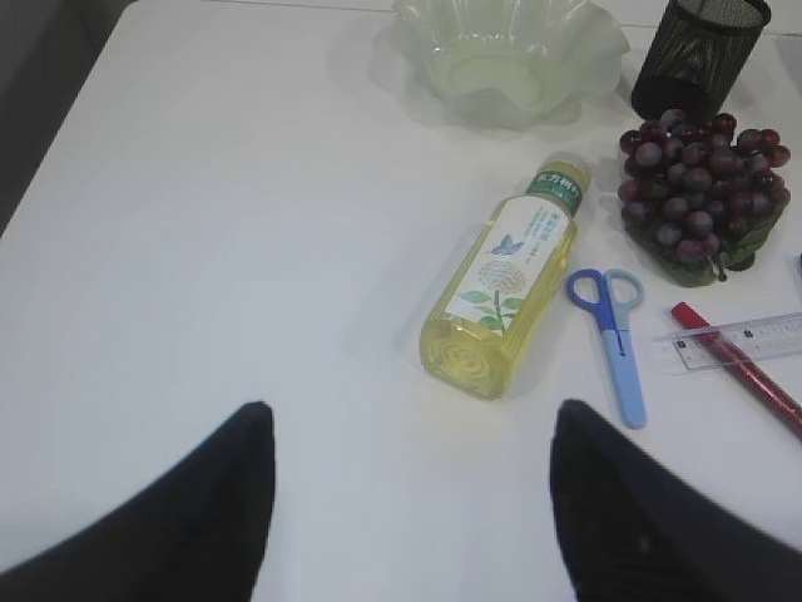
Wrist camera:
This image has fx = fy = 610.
Is the width of the bottle smaller than 4 cm? True or false?

false

Work out the camera-relative left/right, up/down and forward/back move that takes the blue scissors at x=612, y=332 to the spot where the bottle at x=505, y=291 is.

left 8.1 cm, then up 2.9 cm, then back 5.2 cm

